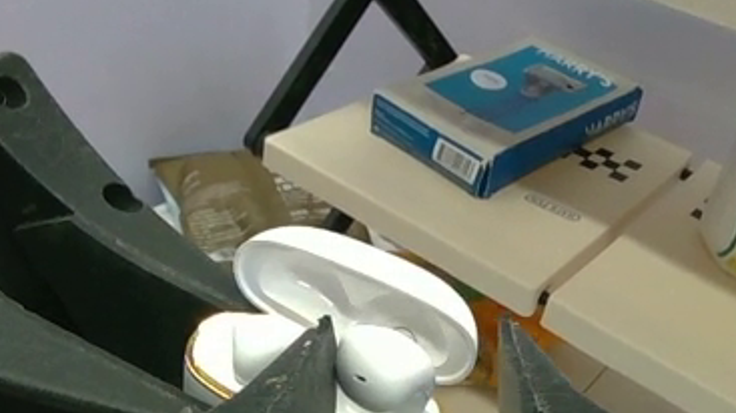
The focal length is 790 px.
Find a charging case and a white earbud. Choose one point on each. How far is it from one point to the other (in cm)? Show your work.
Charging case: pixel (305, 275), depth ≈ 16.0 cm
White earbud: pixel (386, 369), depth ≈ 14.6 cm
Offset across the image ≈ 2.4 cm
Depth offset = 16.0 − 14.6 = 1.4 cm
Total distance = √(offset across the image² + depth offset²) = √(2.4² + 1.4²) = 2.8 cm
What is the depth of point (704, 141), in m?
0.701
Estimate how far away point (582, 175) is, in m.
0.577
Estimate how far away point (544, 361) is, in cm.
12.4
